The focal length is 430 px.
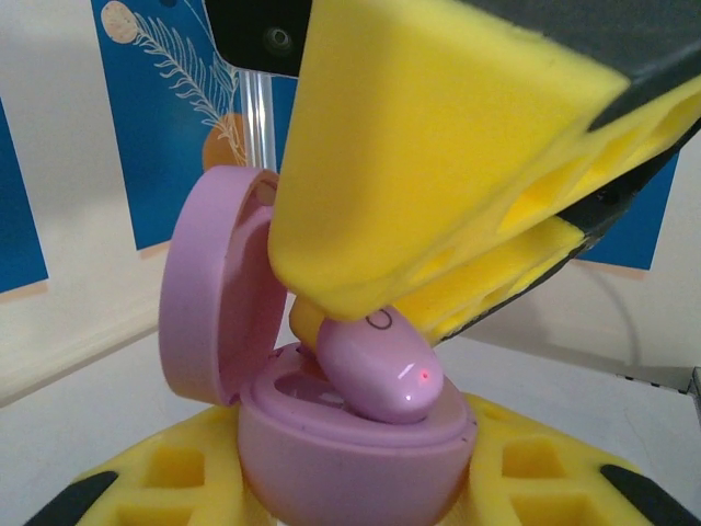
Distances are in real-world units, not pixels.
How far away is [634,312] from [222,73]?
742 mm

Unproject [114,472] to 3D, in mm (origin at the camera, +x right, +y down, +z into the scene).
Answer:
(-34, 30, 61)

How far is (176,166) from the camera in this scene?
0.682m

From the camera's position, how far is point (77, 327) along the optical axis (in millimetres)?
581

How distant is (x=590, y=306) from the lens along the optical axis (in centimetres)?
62.0

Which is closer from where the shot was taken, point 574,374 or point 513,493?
point 513,493

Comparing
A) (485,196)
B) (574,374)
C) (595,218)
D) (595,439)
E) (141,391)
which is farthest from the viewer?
(574,374)

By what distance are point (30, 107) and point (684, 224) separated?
0.803 m

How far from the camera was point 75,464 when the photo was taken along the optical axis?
420mm

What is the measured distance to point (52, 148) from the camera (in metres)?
0.522

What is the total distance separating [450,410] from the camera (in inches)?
2.59

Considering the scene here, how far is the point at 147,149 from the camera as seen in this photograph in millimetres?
631

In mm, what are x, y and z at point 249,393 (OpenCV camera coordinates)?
(-16, 20, 66)

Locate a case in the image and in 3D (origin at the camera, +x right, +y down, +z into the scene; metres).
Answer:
(340, 471), at (-0.001, 0.026, 0.054)

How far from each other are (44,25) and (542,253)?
2.064 feet

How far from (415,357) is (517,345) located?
2.275 feet

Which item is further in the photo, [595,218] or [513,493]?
[595,218]

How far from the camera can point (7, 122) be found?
0.479 m
